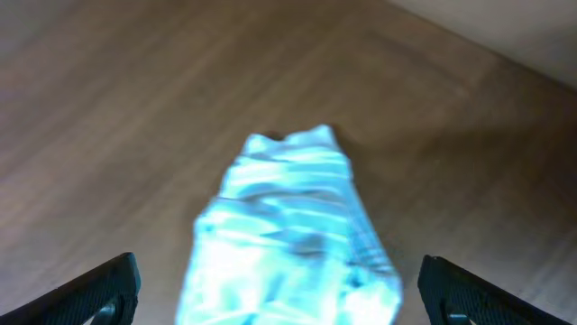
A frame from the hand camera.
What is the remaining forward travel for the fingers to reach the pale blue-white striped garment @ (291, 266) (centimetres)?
Roughly 3.3 cm.
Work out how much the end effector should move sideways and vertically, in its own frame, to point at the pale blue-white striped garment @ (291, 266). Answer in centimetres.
0.3 cm right / 3.1 cm down.
